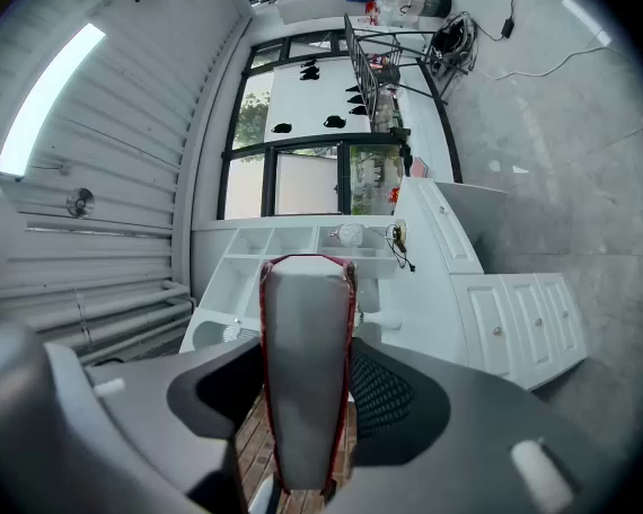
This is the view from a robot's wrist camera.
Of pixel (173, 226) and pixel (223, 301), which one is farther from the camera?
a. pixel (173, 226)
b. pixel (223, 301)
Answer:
a.
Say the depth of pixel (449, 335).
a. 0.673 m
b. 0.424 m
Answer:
b.
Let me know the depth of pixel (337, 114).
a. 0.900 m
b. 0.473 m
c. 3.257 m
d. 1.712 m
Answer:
d.
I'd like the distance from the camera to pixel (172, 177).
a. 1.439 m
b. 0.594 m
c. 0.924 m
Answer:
a.
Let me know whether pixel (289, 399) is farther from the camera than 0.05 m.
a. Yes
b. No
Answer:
a.
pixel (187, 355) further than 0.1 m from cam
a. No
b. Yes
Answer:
a.
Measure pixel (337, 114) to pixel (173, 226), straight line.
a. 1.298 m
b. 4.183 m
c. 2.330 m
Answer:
c.
